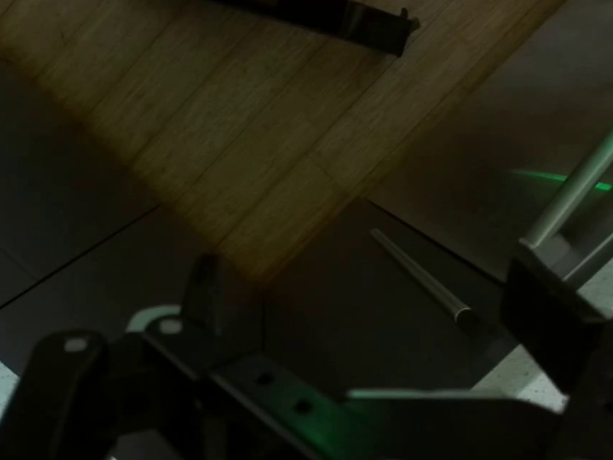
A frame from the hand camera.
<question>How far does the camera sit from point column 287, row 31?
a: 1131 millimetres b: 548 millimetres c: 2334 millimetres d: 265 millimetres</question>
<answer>a</answer>
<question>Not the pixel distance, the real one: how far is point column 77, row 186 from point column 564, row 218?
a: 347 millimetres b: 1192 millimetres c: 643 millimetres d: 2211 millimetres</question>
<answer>c</answer>
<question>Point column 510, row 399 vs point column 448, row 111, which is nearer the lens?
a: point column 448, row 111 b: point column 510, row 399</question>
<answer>b</answer>
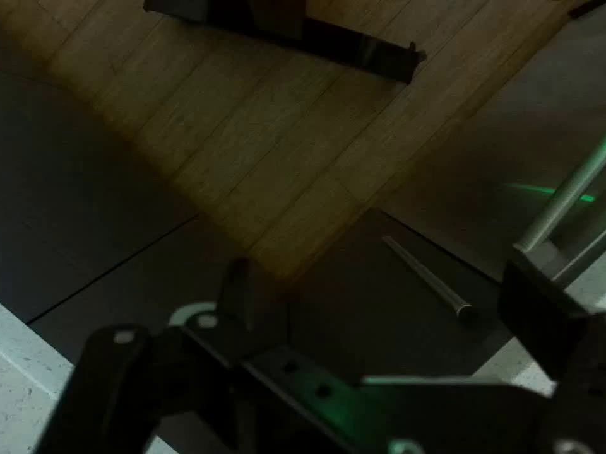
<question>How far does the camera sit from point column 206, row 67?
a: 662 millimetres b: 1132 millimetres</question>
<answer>b</answer>
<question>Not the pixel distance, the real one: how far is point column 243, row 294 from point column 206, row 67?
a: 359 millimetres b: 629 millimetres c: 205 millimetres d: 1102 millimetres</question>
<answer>d</answer>
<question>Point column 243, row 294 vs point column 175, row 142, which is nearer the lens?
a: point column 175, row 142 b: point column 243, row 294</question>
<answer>b</answer>
